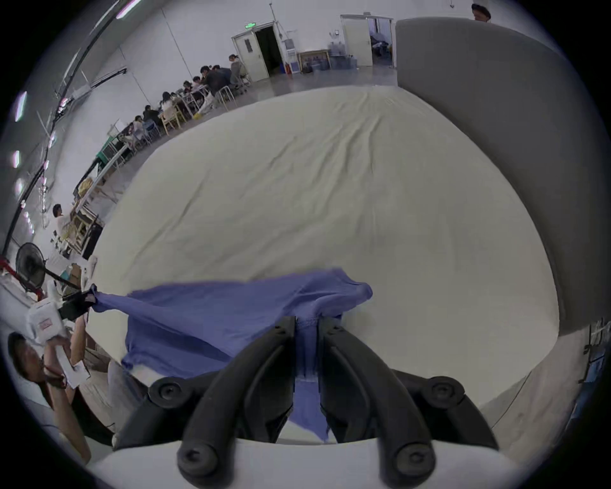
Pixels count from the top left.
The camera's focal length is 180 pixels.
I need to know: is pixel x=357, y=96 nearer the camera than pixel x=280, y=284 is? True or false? False
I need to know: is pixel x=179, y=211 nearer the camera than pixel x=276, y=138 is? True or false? True
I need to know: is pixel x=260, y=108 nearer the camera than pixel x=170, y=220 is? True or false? False
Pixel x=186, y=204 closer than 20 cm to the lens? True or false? False
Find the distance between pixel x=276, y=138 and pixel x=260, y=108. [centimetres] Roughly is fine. 51
